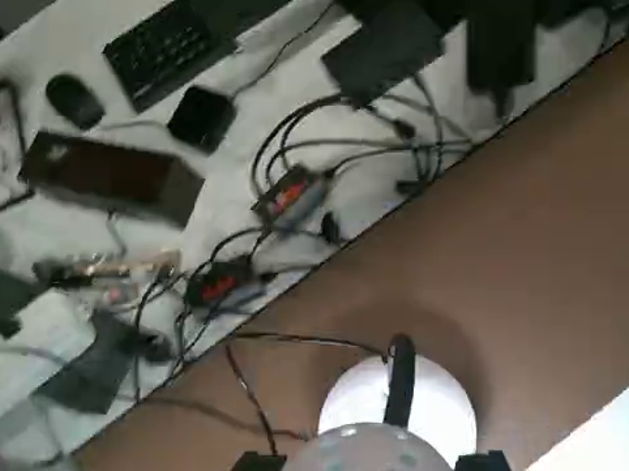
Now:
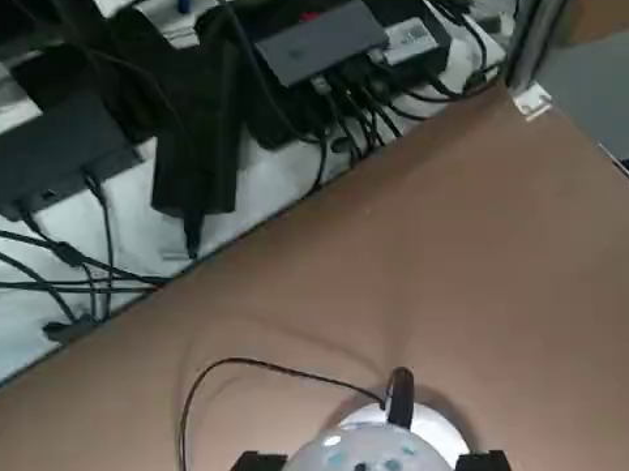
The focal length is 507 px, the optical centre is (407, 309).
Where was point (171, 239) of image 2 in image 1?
[479, 111]
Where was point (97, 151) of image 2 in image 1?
[419, 43]
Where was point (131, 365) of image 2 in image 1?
[465, 209]
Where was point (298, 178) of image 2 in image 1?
[580, 51]
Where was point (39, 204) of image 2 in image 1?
[374, 94]
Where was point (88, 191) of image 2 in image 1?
[410, 78]
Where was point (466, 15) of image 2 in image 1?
out of view
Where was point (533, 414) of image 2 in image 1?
out of view
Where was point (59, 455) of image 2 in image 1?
[422, 276]
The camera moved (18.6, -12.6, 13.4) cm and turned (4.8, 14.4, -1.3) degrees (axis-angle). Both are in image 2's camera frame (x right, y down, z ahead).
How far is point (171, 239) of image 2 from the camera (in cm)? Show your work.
In image 1: (479, 111)
Lens distortion: small
Corrected for the turn = (479, 111) rotated by (-4.8, -14.4, 1.3) degrees = (354, 160)
Parallax in x = 354 - 171 = 183 px
Pixels from centre = 354 - 407 = -53 px
Depth = (focal length · move right - pixels from centre · move ahead) / parallax = (507 · 18.6 - (-53) · 13.4) / 183 = (9430.2 - (-710.2)) / 183 = 10140.4 / 183 = 55.4 cm
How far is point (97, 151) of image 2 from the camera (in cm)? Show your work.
In image 1: (419, 43)
Lens distortion: small
Corrected for the turn = (419, 43) rotated by (-4.8, -14.4, 1.3) degrees = (297, 88)
Parallax in x = 297 - 97 = 200 px
Pixels from centre = 297 - 407 = -110 px
Depth = (focal length · move right - pixels from centre · move ahead) / parallax = (507 · 18.6 - (-110) · 13.4) / 200 = (9430.2 - (-1474)) / 200 = 10904.2 / 200 = 54.5 cm
